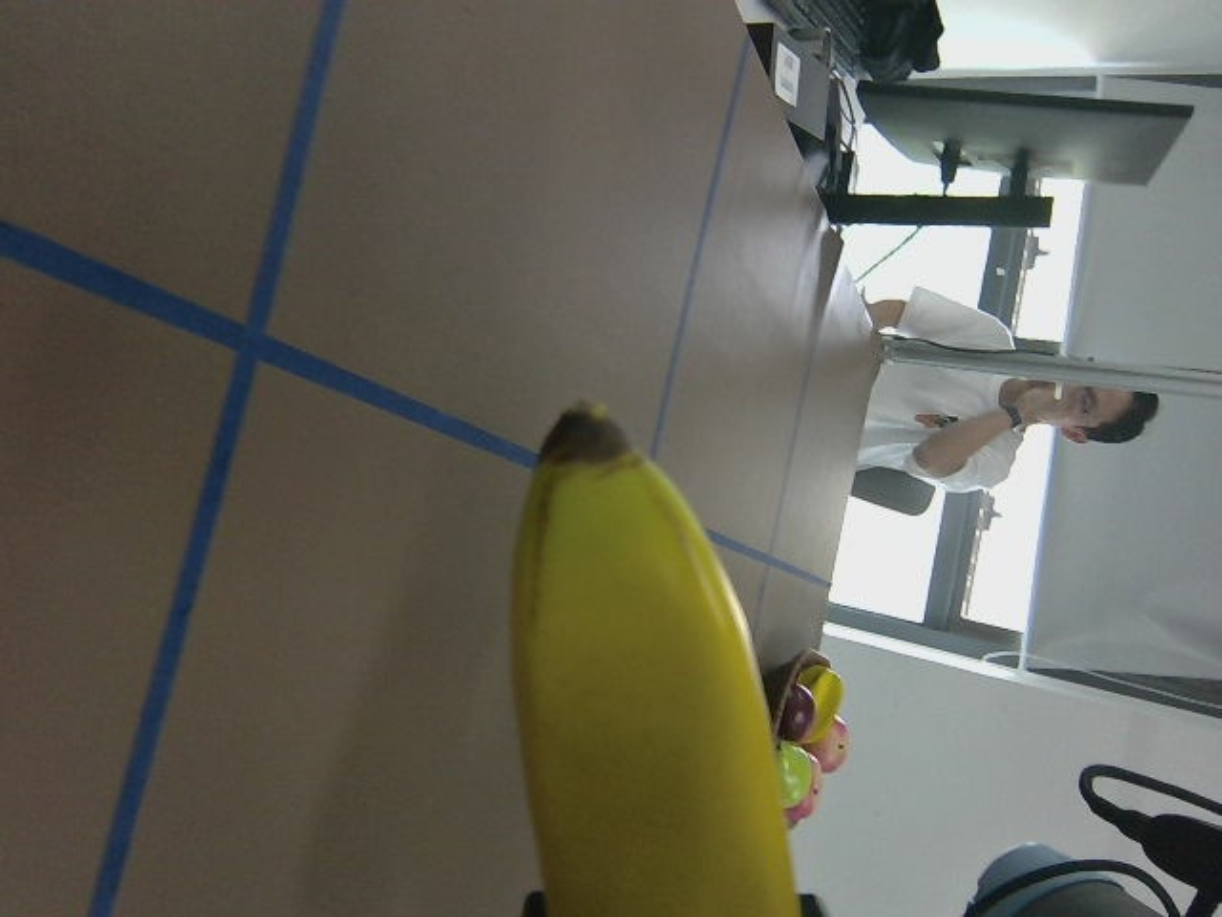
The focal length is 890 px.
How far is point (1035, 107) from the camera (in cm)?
92.3
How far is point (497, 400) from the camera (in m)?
0.488
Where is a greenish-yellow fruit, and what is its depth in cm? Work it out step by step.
Location: (642, 711)
Endpoints: (516, 686), (752, 651)
Span in the image = √((752 − 516)² + (686 − 651)²) = 239 px
True span ≈ 3.5 cm
Depth = focal length × true span / span in the image = 890 × 3.5 / 239 = 13.0 cm
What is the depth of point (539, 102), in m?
0.479
